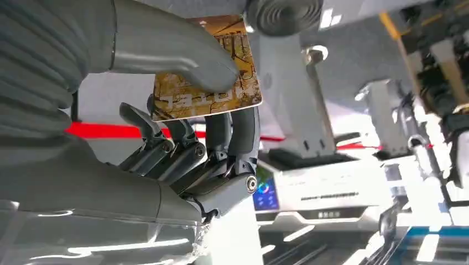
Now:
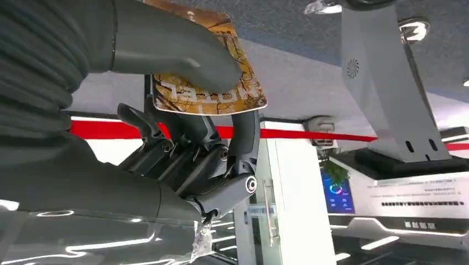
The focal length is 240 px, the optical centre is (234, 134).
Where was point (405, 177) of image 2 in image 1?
[301, 169]
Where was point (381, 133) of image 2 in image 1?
[288, 135]
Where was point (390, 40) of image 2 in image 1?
[295, 61]
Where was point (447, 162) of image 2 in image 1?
[330, 157]
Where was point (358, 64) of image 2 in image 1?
[271, 78]
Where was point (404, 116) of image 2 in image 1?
[303, 122]
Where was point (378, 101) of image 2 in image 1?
[285, 110]
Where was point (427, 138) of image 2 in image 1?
[318, 139]
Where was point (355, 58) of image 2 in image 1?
[269, 73]
